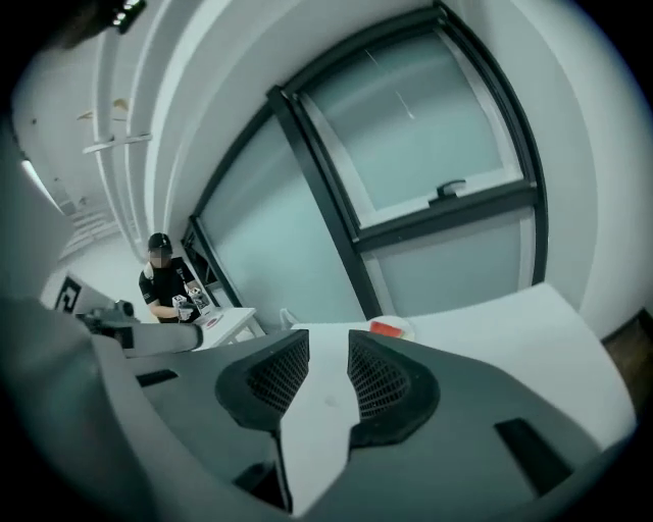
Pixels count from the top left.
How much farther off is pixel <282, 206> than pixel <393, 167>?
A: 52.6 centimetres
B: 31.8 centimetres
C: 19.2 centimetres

B: 31.8 centimetres

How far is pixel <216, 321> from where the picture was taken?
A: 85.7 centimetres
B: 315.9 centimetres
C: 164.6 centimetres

A: 85.7 centimetres

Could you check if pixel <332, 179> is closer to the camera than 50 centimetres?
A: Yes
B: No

B: No

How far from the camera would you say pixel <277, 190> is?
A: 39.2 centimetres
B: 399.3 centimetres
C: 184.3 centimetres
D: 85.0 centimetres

D: 85.0 centimetres

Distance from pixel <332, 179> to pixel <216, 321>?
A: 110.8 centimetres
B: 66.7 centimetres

A: 110.8 centimetres

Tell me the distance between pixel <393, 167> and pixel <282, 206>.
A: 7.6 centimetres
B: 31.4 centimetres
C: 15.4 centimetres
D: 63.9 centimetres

D: 63.9 centimetres

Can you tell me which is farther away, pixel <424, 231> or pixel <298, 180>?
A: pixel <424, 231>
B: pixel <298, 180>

B: pixel <298, 180>

